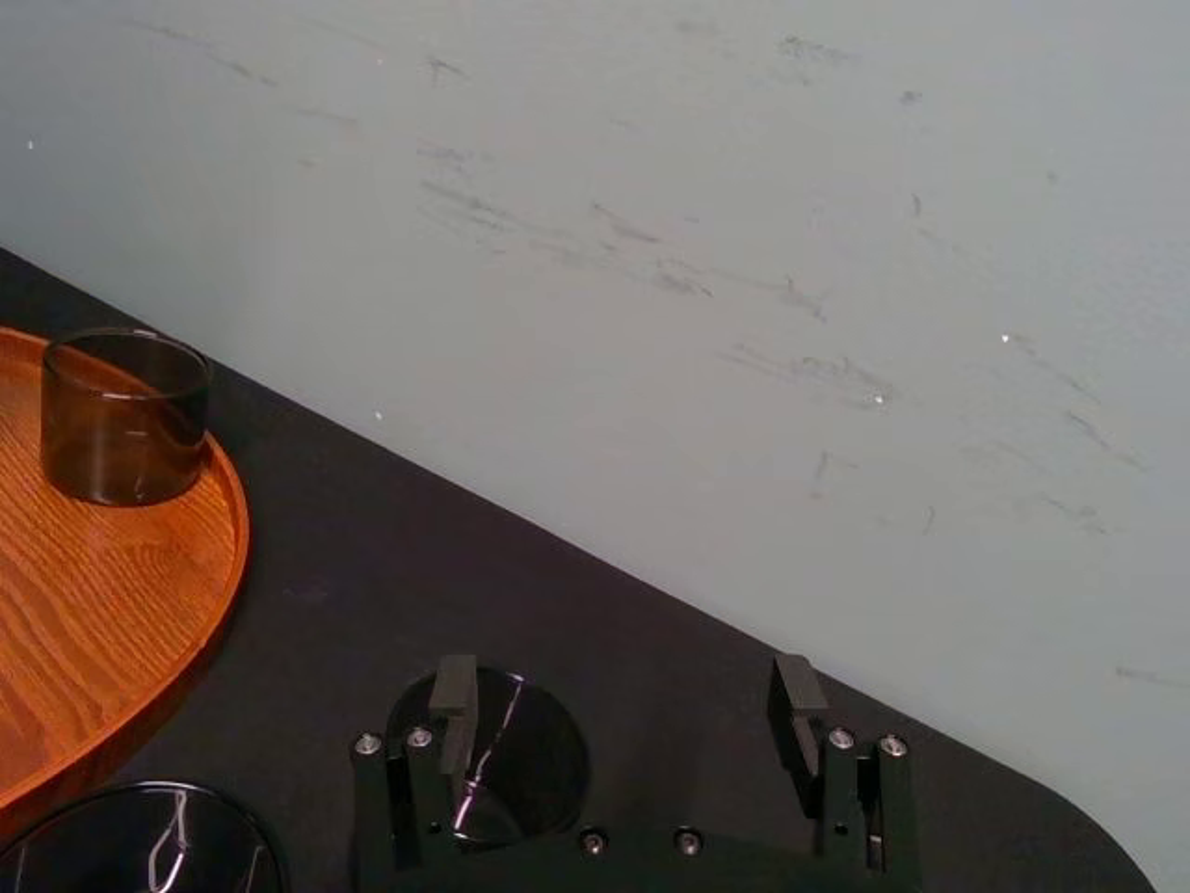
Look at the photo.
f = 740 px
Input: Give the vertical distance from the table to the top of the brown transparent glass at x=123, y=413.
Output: 60 mm
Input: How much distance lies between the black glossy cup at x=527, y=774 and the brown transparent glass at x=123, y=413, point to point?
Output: 228 mm
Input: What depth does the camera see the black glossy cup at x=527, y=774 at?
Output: 257 mm
